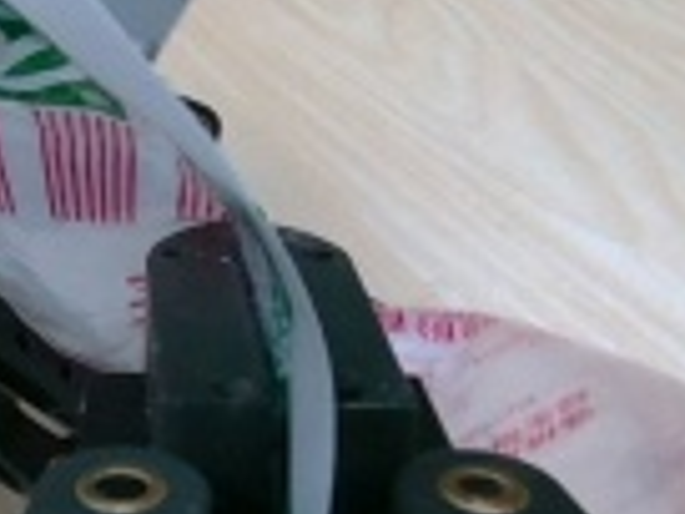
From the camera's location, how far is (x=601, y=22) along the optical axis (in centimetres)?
35.4

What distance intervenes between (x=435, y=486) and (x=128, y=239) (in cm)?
6.1

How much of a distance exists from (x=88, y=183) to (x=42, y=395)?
93 mm

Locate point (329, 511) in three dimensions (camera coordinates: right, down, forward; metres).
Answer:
(-0.001, 0.018, 0.079)

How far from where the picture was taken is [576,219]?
31.1 centimetres

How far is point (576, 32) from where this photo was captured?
352 millimetres

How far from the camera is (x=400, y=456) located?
81 millimetres

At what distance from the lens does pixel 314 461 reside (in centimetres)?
7.8

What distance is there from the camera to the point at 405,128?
0.336 metres

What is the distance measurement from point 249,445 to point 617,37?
11.59 inches

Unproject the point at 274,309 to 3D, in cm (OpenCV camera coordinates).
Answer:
(-0.6, 0.4, 9.1)

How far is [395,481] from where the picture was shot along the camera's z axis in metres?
0.077

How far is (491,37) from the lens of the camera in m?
0.355

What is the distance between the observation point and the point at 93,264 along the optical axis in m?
0.132

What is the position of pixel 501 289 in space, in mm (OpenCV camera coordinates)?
(40, 9, 301)
